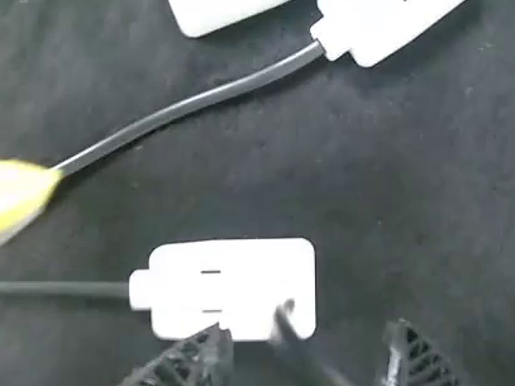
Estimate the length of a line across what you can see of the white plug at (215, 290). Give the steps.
Actual size: about 5.6 cm
Endpoints: (129, 292), (314, 289)
Apparent size = sqrt((314 - 129)^2 + (292 - 289)^2) = 185 px
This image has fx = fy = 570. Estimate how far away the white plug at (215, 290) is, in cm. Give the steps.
Depth = focal length * actual size / apparent size = 570 * 5.6 / 185 = 17.3 cm
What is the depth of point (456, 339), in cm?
19.0
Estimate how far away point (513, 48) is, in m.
0.183
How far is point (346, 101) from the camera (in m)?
0.183
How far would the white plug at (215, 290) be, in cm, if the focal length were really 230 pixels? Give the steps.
Depth = focal length * actual size / apparent size = 230 * 5.6 / 185 = 7.0 cm
